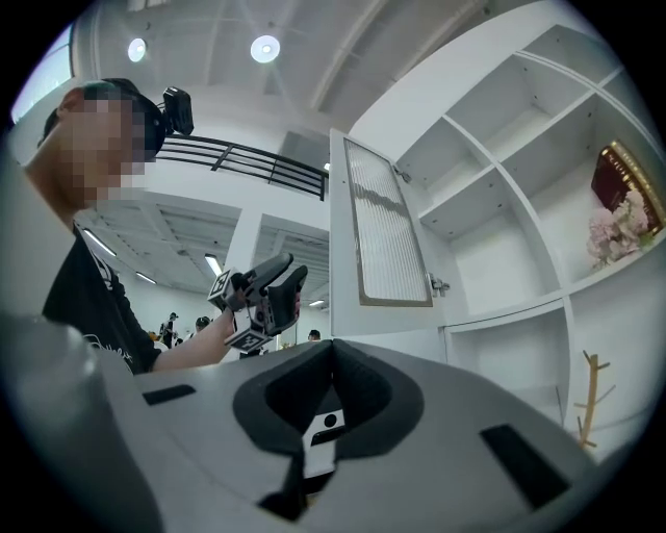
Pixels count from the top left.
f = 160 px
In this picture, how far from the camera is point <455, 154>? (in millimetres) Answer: Roughly 477 millimetres.
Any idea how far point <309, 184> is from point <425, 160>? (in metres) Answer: Roughly 2.01 metres.
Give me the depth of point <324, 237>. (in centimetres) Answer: Roughly 191 centimetres.
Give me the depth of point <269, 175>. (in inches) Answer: Roughly 83 inches.
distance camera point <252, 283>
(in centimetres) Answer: Roughly 25 centimetres.
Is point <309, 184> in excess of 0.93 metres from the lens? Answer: Yep.
